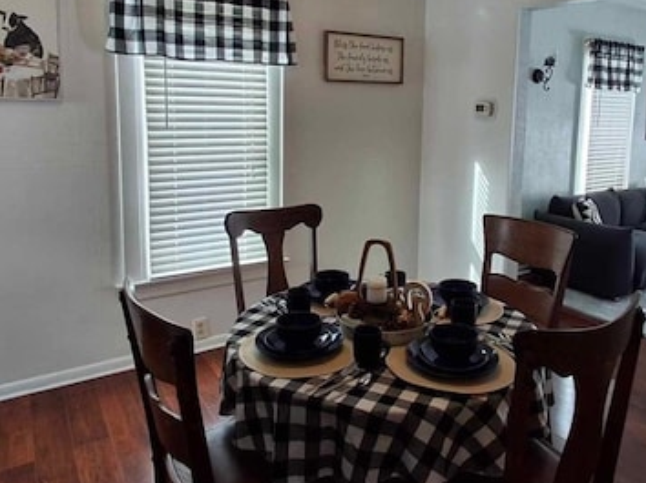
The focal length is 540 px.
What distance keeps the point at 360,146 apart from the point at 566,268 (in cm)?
190

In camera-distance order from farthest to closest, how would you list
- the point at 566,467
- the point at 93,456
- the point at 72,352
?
1. the point at 72,352
2. the point at 93,456
3. the point at 566,467

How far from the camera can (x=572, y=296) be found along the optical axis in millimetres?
4148

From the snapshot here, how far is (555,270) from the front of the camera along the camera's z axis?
78.0 inches

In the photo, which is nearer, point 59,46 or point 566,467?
point 566,467

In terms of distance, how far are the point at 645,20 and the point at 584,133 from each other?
1.46 metres

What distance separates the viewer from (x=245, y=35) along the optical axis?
2.90m

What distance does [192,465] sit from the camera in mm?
1334

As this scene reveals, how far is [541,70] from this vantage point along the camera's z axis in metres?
4.15

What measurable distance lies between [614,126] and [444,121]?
92.8 inches

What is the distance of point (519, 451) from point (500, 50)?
2.61m

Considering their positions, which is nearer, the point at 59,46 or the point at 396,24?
the point at 59,46

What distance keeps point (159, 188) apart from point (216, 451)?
1.70m

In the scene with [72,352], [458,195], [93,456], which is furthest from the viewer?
[458,195]

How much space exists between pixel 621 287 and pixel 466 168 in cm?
158

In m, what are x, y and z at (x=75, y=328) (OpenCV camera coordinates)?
(-1.23, 0.42, 2.95)

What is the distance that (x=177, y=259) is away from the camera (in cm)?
312

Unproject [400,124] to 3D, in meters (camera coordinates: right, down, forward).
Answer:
(0.55, -0.83, 3.67)

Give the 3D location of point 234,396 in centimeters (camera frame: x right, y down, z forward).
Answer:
(-22, 40, 152)

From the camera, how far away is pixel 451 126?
355 cm

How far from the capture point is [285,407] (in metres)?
1.38

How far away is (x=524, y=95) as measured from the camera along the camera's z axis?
3.11 m

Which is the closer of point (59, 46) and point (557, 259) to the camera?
point (557, 259)
